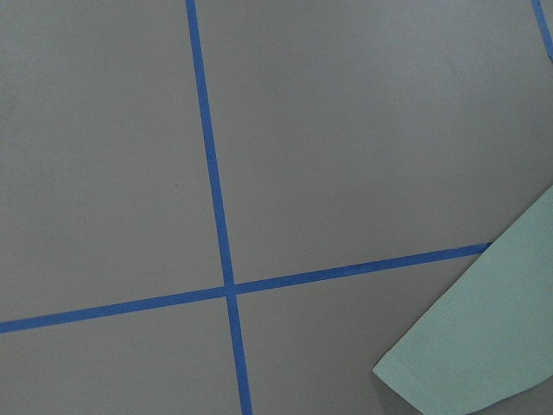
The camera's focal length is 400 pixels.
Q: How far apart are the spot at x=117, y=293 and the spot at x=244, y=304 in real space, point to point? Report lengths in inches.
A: 4.8 in
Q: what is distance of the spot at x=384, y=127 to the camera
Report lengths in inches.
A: 16.9 in
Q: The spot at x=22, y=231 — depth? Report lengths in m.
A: 0.389 m
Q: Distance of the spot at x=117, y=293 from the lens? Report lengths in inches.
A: 15.2 in
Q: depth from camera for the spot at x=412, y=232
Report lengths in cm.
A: 41.2 cm
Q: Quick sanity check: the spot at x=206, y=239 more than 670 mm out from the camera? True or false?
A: false
